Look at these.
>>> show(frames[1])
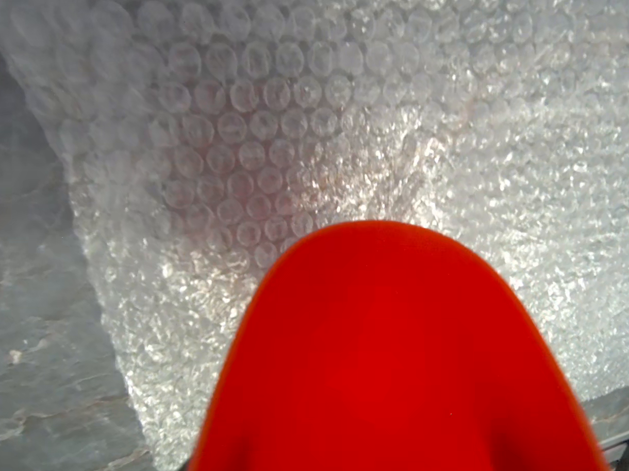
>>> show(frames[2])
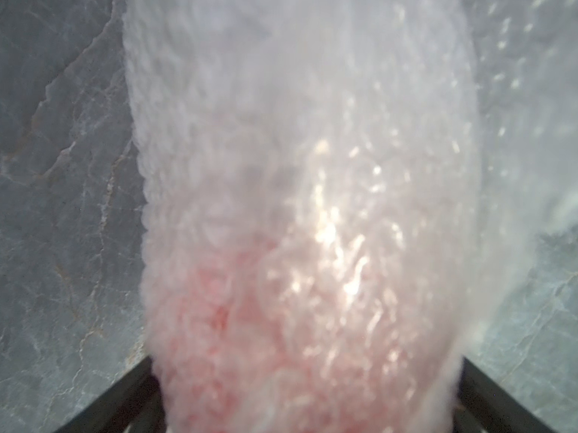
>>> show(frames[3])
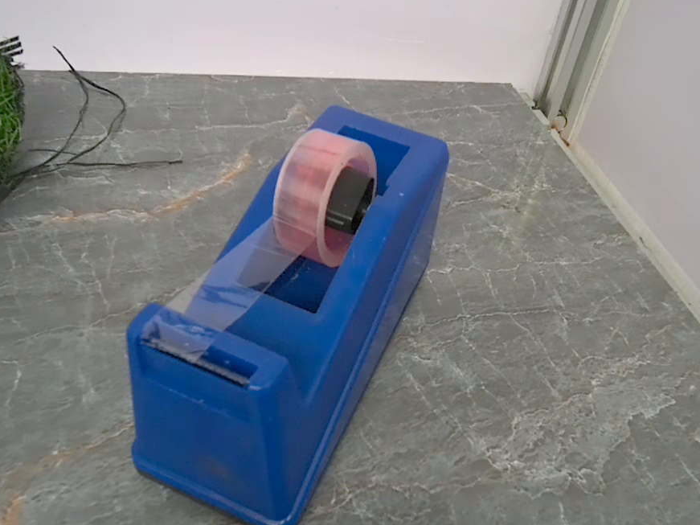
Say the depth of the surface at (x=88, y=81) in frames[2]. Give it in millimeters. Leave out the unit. 120
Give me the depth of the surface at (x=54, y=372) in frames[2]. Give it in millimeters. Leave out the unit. 149
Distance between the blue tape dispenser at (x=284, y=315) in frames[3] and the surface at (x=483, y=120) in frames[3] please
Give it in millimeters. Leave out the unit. 309
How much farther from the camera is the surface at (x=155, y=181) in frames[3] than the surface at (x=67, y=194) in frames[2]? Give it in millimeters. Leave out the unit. 190
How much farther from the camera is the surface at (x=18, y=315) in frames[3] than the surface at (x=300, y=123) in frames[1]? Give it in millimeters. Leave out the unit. 109
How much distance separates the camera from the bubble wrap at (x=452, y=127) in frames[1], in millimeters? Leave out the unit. 139
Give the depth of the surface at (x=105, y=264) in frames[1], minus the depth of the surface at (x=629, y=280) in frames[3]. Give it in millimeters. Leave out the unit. -159
